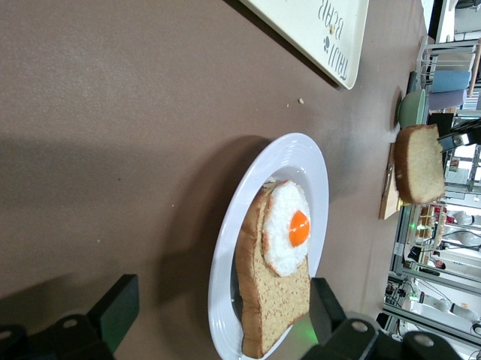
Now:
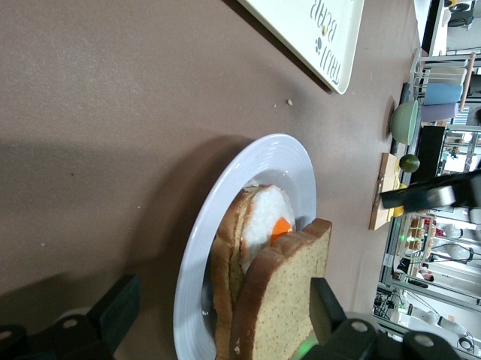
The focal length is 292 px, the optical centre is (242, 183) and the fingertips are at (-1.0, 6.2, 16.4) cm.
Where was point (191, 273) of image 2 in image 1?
[222, 262]
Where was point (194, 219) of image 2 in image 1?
[223, 214]
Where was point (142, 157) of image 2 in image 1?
[174, 161]
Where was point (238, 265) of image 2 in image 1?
[261, 255]
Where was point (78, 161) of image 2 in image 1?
[124, 168]
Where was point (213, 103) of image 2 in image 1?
[233, 107]
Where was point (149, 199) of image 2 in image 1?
[181, 198]
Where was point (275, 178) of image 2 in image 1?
[291, 174]
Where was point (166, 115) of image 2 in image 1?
[193, 122]
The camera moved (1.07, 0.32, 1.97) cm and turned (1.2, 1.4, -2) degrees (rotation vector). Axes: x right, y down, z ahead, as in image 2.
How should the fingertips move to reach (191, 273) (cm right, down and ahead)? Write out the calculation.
In image 1: (222, 262)
Lens distortion: small
Without the rotation = (222, 262) rotated by (-1.2, -1.4, 2) degrees = (212, 268)
Shift in x = 212 - 191 = 21 px
Pixels from centre = 212 - 242 = -30 px
Depth = (focal length * move right - pixels from centre * move ahead) / shift = (292 * 1.07 - (-30) * 1.97) / 21 = (312.44 - (-59.1)) / 21 = 371.54 / 21 = 17.7 cm
Right of the camera = (x - centre x) * depth / focal length = (191 - 242) * 17.7 / 292 = -3.1 cm
Down from the camera = (y - centre y) * depth / focal length = (273 - 183) * 17.7 / 292 = 5.5 cm
From the fingertips = (right, down, depth) - fingertips = (-3.1, 5.5, 17.7) - (-1.0, 6.2, 16.4) = (-2.1, -0.7, 1.3) cm
Is that point where the fingertips would close? maybe
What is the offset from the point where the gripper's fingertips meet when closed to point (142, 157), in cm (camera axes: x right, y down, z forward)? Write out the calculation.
In image 1: (174, 161)
Lens distortion: small
Without the rotation = (174, 161) rotated by (-1.2, -1.4, 2) degrees = (167, 165)
Shift in x = 167 - 142 = 25 px
Pixels from centre = 167 - 242 = -75 px
Depth = (focal length * move right - pixels from centre * move ahead) / shift = (292 * 1.07 - (-75) * 1.97) / 25 = (312.44 - (-147.75)) / 25 = 460.19 / 25 = 18.4 cm
Right of the camera = (x - centre x) * depth / focal length = (142 - 242) * 18.4 / 292 = -6.3 cm
Down from the camera = (y - centre y) * depth / focal length = (157 - 183) * 18.4 / 292 = -1.6 cm
From the fingertips = (right, down, depth) - fingertips = (-6.3, -1.6, 18.4) - (-1.0, 6.2, 16.4) = (-5.3, -7.8, 2.0) cm
Is that point where the fingertips would close? no
